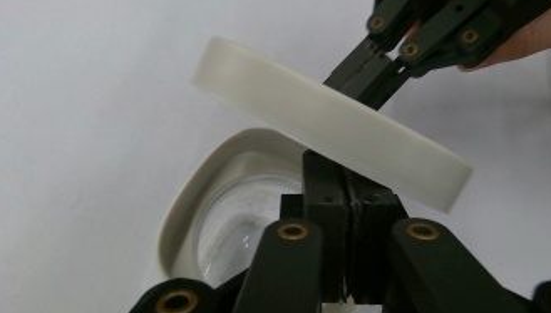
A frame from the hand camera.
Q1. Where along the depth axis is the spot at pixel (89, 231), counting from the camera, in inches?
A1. 8.7

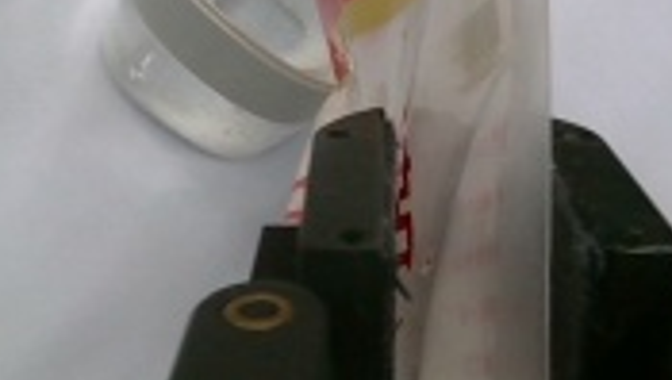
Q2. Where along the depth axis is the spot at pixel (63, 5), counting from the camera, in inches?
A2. 11.4

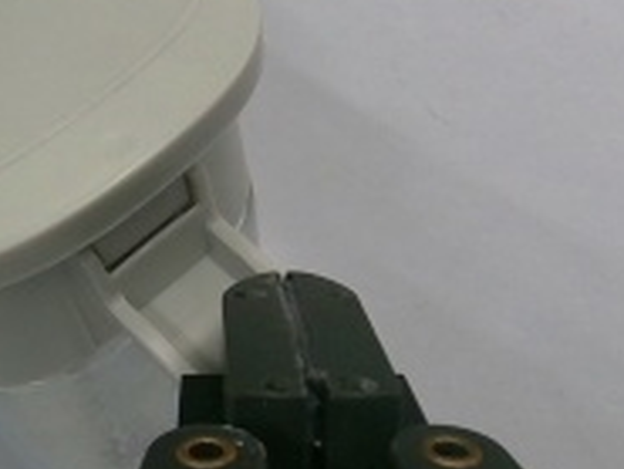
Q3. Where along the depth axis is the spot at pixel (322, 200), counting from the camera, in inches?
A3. 9.0

